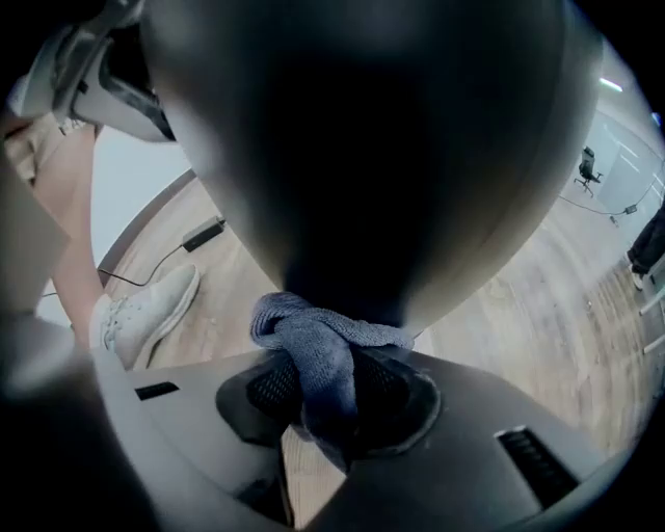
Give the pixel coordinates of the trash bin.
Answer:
(364, 136)

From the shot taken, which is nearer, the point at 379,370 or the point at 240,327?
the point at 379,370

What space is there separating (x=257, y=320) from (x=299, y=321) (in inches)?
1.05

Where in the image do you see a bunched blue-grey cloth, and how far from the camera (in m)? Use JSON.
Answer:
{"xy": [313, 348], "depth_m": 0.074}

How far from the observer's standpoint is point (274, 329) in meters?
0.080

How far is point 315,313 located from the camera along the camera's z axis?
81 mm

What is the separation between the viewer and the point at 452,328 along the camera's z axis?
0.553ft

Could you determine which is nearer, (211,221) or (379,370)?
(379,370)

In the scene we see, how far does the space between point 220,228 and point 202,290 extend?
18.2cm

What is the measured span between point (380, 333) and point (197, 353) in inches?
10.90

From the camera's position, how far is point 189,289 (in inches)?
9.42

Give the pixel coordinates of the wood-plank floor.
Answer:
(540, 313)

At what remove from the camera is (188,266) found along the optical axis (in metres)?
0.258

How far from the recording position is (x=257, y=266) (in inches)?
10.93

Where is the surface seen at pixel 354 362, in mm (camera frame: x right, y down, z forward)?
(14, 59, 85)

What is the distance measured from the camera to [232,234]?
0.354 metres

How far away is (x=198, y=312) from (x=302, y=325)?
0.277 meters

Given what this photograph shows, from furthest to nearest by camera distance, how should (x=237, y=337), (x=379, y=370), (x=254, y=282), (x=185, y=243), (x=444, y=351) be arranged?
(x=185, y=243) → (x=254, y=282) → (x=237, y=337) → (x=444, y=351) → (x=379, y=370)

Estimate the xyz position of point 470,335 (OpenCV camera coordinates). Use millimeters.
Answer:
(184, 95, 158)

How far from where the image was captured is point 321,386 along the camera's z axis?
0.069m
